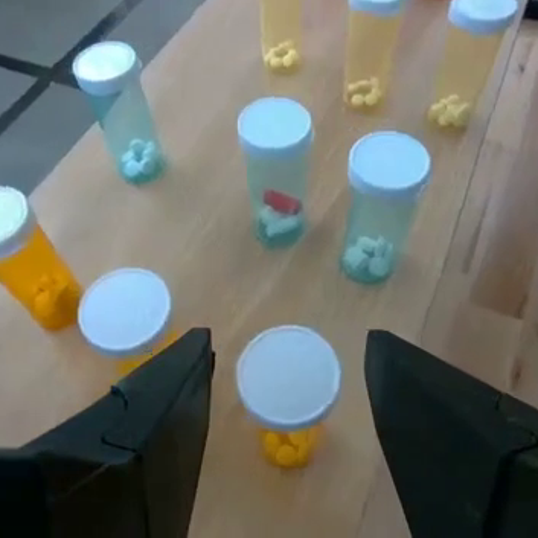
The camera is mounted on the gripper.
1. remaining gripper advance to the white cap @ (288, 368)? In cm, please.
About 1.3 centimetres.
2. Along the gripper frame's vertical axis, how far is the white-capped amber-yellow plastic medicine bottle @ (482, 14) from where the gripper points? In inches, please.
Up by 3.3 inches.
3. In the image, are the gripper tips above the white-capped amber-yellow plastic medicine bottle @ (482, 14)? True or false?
False.
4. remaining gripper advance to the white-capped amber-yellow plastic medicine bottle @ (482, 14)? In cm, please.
About 13.0 centimetres.
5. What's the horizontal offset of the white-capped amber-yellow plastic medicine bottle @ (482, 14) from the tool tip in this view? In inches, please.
Right by 3.3 inches.
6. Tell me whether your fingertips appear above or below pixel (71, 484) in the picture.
Above.
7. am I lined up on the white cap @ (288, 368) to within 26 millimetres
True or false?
True.
